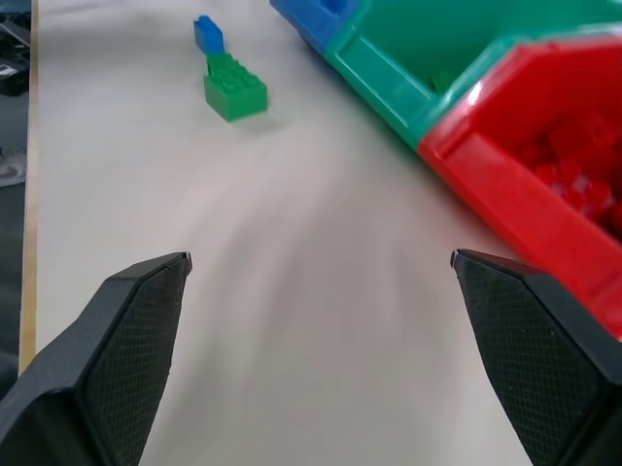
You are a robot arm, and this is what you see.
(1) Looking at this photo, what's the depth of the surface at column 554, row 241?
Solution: 16.0 cm
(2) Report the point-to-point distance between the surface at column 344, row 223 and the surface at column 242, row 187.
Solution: 6.3 cm
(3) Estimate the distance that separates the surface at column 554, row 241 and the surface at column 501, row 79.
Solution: 8.2 cm
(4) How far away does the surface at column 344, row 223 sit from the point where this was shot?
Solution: 20.5 cm
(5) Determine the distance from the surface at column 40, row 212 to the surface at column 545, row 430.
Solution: 22.7 cm
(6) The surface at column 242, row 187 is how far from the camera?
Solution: 22.2 cm
